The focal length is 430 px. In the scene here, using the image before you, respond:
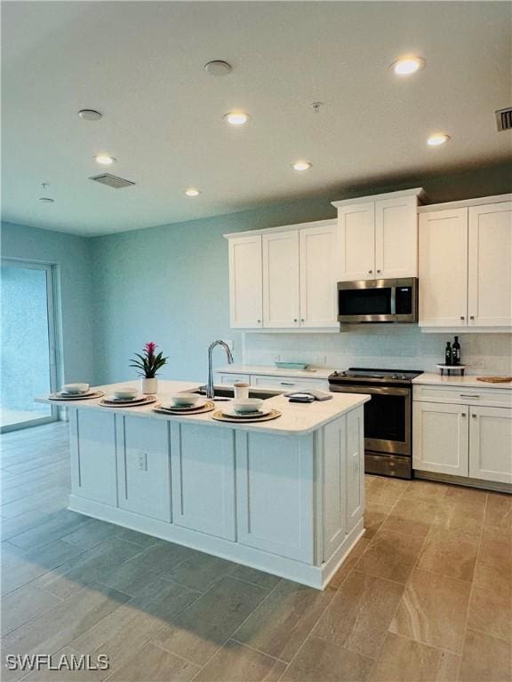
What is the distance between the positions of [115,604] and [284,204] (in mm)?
4098

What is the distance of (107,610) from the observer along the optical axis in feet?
6.97

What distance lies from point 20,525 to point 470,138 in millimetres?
4273

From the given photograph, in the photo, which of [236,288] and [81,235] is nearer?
[236,288]

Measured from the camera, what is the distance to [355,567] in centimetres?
248

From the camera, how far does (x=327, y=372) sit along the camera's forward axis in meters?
4.43

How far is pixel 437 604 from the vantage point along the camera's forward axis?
2.15 metres

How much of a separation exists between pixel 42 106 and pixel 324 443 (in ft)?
8.56

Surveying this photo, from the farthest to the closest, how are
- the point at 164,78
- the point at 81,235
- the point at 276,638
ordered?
1. the point at 81,235
2. the point at 164,78
3. the point at 276,638

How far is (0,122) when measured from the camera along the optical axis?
285 cm

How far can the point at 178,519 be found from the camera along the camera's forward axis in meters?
2.75

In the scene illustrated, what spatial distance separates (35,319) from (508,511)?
19.7 ft

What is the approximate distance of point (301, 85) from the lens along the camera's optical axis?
96.0 inches

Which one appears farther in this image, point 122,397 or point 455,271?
point 455,271

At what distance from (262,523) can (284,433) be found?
2.37ft

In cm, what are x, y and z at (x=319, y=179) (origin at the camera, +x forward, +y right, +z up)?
(409, 60, 152)

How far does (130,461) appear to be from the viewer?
9.62 ft

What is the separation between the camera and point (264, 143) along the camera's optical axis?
3.23 m

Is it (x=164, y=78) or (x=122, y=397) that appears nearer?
(x=164, y=78)

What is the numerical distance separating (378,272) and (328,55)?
215 cm

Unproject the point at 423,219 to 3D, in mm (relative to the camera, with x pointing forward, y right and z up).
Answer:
(3855, 1486, 1076)

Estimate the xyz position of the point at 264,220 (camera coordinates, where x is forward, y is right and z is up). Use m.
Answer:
(5.10, 0.10, 1.41)

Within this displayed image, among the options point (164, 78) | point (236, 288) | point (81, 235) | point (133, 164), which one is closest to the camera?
point (164, 78)
